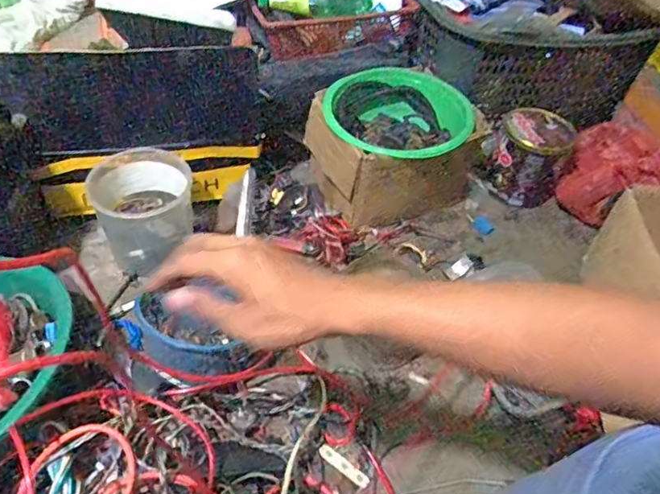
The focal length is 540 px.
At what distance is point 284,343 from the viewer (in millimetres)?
382

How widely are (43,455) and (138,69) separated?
1.928ft

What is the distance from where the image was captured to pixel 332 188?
101.7cm

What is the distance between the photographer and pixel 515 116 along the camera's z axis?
40.46 inches

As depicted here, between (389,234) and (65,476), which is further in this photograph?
(389,234)

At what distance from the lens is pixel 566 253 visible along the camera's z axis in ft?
3.515

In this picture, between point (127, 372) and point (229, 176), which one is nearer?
point (127, 372)

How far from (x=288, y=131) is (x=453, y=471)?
0.649 m

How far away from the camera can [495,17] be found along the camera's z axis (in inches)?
38.37

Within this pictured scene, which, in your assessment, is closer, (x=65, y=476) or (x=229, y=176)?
(x=65, y=476)

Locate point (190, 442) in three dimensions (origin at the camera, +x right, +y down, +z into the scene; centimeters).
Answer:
(-17.7, 24.6, 68.6)

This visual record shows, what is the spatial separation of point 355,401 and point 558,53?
767 mm

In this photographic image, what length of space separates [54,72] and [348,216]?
1.797ft

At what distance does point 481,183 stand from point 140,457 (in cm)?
80.2

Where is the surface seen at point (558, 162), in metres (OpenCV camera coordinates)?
(0.434, -0.162, 1.025)

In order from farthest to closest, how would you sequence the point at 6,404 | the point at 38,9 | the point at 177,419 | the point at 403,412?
the point at 38,9
the point at 403,412
the point at 177,419
the point at 6,404

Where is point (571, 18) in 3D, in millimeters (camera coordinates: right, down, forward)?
(476, -451, 1054)

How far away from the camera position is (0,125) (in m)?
0.809

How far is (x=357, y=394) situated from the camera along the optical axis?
2.663 feet

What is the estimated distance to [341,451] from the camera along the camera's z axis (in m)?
0.755

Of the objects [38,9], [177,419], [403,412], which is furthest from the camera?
[38,9]

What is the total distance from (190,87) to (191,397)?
0.511m

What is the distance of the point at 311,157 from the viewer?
1.027 metres
